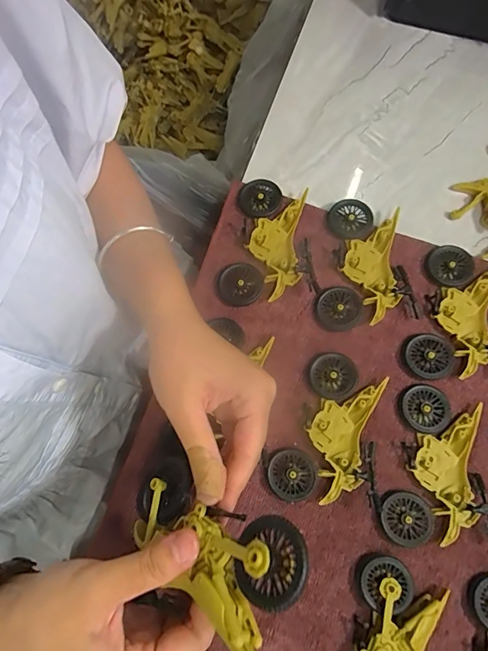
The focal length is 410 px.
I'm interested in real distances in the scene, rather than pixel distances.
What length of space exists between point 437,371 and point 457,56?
1.073ft

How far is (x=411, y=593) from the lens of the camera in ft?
0.982

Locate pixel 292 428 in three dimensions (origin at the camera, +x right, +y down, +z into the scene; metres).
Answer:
(0.035, 0.081, 0.329)

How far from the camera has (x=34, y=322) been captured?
0.705 feet

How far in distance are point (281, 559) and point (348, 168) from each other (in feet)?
1.091

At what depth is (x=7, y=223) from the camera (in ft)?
0.605

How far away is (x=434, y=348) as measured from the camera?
0.348m

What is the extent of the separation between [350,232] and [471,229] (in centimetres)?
11.4

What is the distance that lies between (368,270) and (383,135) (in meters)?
0.148

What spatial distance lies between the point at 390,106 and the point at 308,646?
469 millimetres

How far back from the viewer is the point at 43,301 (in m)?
0.215

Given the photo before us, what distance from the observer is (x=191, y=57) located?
666mm

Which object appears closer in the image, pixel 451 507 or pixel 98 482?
pixel 451 507

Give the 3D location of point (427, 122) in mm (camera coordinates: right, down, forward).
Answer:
(172, -197, 419)

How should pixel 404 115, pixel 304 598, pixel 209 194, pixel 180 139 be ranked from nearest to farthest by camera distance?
pixel 304 598, pixel 404 115, pixel 209 194, pixel 180 139

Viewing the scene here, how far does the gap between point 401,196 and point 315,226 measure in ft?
0.299

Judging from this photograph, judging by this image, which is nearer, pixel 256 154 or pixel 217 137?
pixel 256 154

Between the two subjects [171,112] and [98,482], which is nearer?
[98,482]

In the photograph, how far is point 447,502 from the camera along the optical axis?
31.8 cm

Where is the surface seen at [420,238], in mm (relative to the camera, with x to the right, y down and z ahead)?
(153, -78, 384)

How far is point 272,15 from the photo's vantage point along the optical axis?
57.1 centimetres

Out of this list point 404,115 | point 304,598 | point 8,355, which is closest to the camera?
point 8,355

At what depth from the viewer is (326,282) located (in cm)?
36.1
